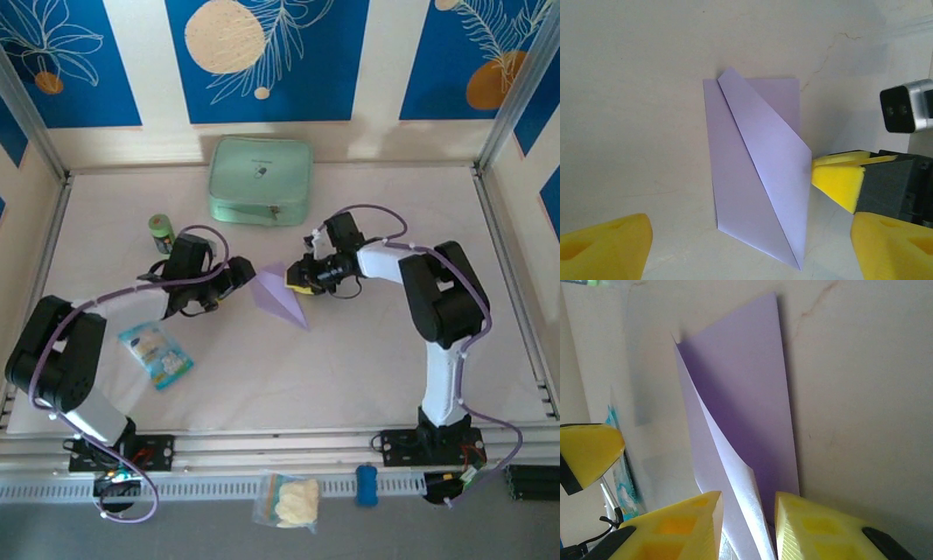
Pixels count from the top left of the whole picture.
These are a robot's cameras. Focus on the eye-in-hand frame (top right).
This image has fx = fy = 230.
> What is the forward (approach-axis) distance from the jaw tips to the part-made paper plane @ (755, 183), in m?
0.080
> Please report the left/right offset of the part-made paper plane @ (755, 183) from the gripper. Give it in m. Positive means right.
0.005
